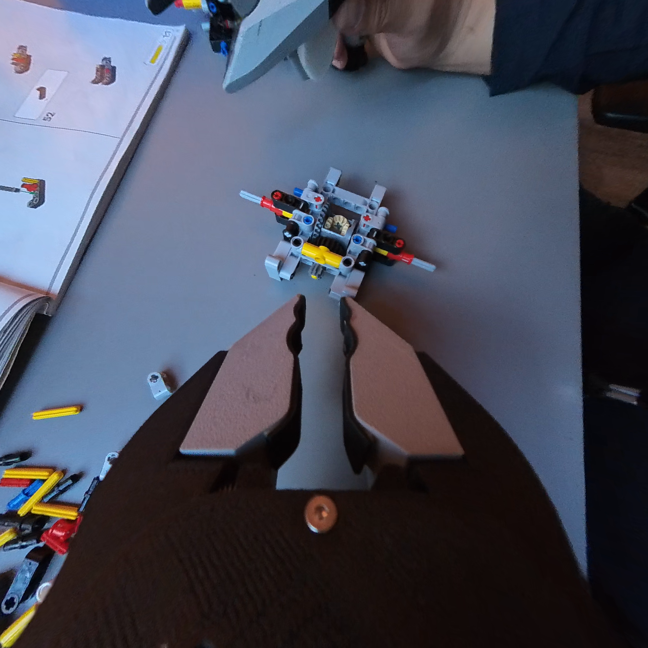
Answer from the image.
Of the pair the spot at pixel <507, 211> and the spot at pixel <31, 373>, the one farther out is the spot at pixel <507, 211>.
The spot at pixel <353, 235> sits 16.3 cm from the camera.
Straight-line distance, the spot at pixel <325, 421> to the spot at pixel <130, 329>: 13.4 cm.
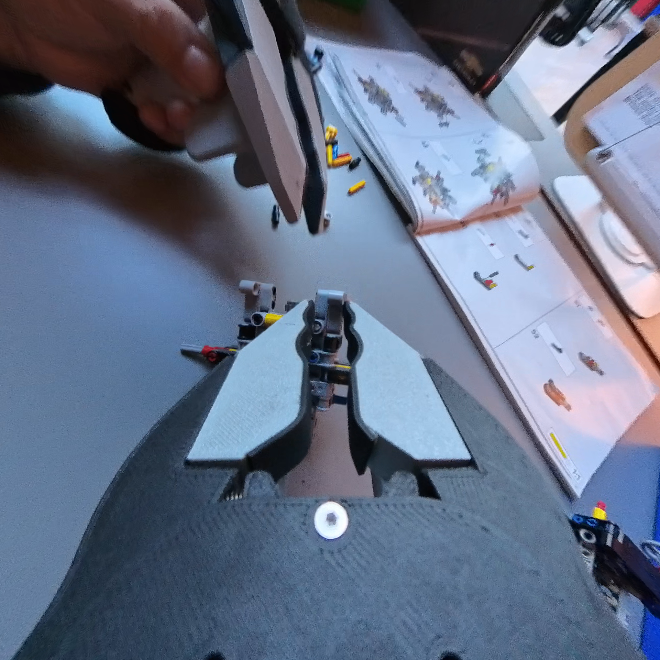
Of the pair the spot at pixel <239, 56> and the spot at pixel <11, 304>, the one farther out is the spot at pixel <11, 304>.
The spot at pixel <479, 405> sits 7.8 cm from the camera.
Straight-line distance, the spot at pixel <11, 304> to the spot at pixel <268, 550>: 19.8 cm.
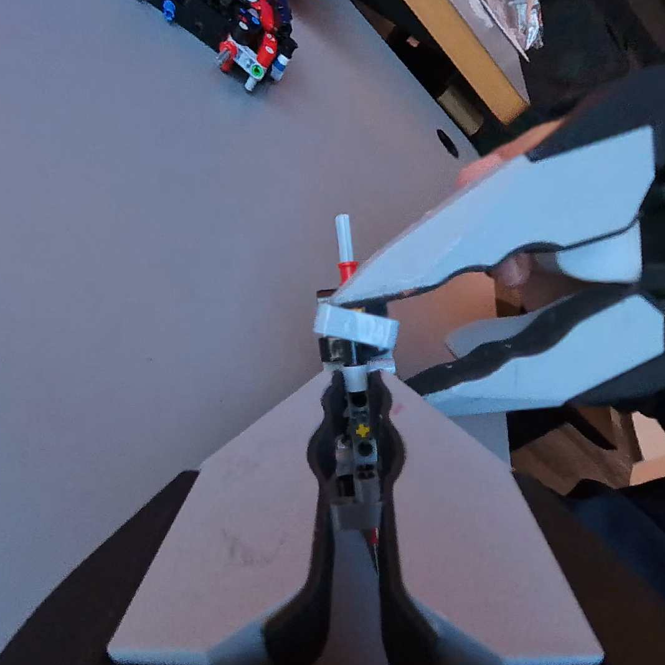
Of the pair the spot at pixel <545, 560> and the spot at pixel <438, 15>, the one farther out is the spot at pixel <438, 15>.
The spot at pixel <213, 502> sits 8.5 cm from the camera.
Straight-line distance, the spot at pixel <528, 398> to the spot at pixel <502, 329>: 4.3 cm.
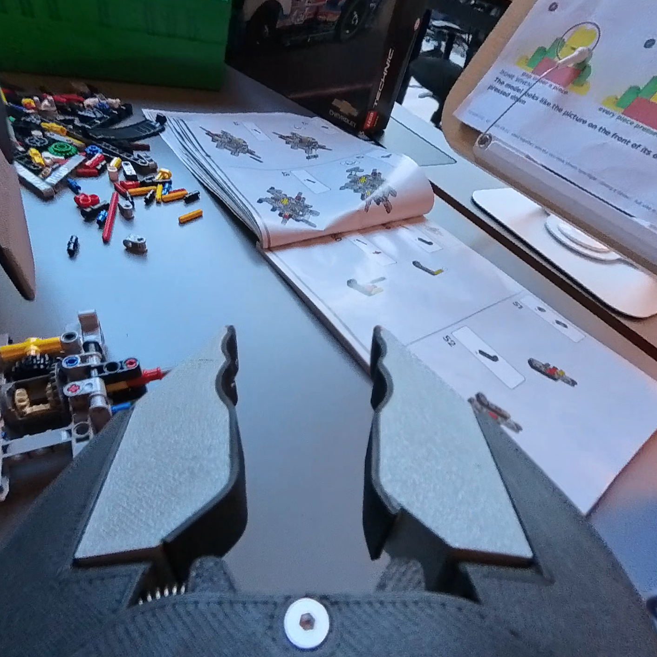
Of the pair the spot at pixel <250, 229> and the spot at pixel <306, 86>, the one farther out is the spot at pixel <306, 86>.
The spot at pixel <482, 353> sits 27.2 cm from the camera.
Straight-line distance, the spot at pixel <250, 229> to the spot at pixel <299, 395>: 15.4 cm.
